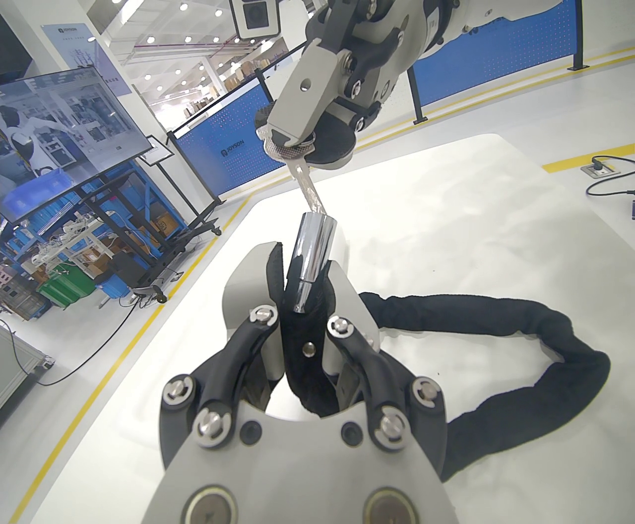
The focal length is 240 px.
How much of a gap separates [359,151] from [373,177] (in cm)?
244.3

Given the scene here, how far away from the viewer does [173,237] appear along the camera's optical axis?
275.1 cm

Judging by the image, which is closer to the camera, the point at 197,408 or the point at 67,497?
the point at 197,408

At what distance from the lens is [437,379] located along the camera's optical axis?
0.594ft

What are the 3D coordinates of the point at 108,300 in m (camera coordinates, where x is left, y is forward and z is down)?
(2.265, 2.665, 0.391)

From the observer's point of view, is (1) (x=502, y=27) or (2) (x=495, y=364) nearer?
(2) (x=495, y=364)

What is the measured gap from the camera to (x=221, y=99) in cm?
280.1

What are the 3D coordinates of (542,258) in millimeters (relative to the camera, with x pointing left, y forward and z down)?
(-233, 218, -8)

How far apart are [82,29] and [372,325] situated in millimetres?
4045

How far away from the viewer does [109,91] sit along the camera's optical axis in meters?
2.036

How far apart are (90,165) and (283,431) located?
258.3 centimetres

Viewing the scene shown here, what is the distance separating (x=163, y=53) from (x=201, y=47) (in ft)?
2.771

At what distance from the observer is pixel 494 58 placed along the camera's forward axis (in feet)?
6.391

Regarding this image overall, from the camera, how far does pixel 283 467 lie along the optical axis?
5.3 cm

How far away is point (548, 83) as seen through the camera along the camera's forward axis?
178.9cm

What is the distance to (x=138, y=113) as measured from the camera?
2669mm

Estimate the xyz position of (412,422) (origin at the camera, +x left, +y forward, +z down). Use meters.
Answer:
(-0.030, 0.064, 0.043)

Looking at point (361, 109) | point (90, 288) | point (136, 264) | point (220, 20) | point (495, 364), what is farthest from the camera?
point (220, 20)

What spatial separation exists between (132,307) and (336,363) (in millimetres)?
2686

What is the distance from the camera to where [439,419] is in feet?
0.207

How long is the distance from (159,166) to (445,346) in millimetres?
3295

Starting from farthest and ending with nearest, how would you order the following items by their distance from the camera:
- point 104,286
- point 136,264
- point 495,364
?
1. point 104,286
2. point 136,264
3. point 495,364
